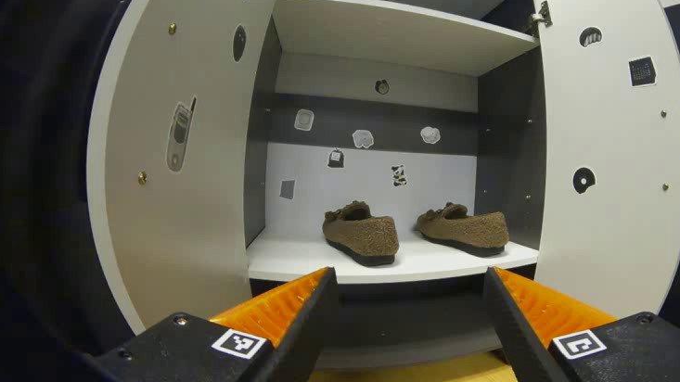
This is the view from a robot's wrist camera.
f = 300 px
Estimate depth: point <239, 231>. Measure in inches. Round it. 14
Relative to the camera, is point <422, 69> nearer than point <455, 257>? (yes/no) no
Give the depth of point <173, 121> relative to the camera. Measure in inches. Round it. 7
Between point <481, 226> and point <173, 121>, what's the distance? Measure in inches. Round it. 17
